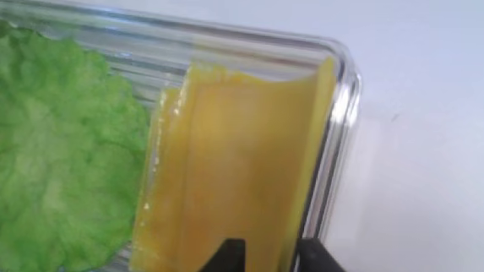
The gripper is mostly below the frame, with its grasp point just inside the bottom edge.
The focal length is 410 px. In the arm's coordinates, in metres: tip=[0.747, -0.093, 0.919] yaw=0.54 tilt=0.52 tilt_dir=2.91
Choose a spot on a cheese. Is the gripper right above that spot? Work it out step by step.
Cheese: pixel (227, 180)
Going straight down, the gripper lands at: (331, 235)
Gap right in the picture ~ -0.032 m
Gap up in the picture ~ 0.026 m
Picture right, in the arm's axes = (cos(yaw), sin(yaw)) = (cos(0.54), sin(0.54)) = (0.858, 0.514)
Picture up, in the arm's axes = (-sin(yaw), cos(yaw)) = (-0.514, 0.858)
Move = gap right * picture right + gap up * picture up = -0.032 * (0.858, 0.514) + 0.026 * (-0.514, 0.858) = (-0.041, 0.006) m
Target = tip + move = (0.747, -0.093) + (-0.041, 0.006) = (0.706, -0.087) m
Length of the move = sqrt((-0.041)**2 + 0.006**2) = 0.041 m
Lined up (within 0.02 m)? 0.041 >= 0.02, so no
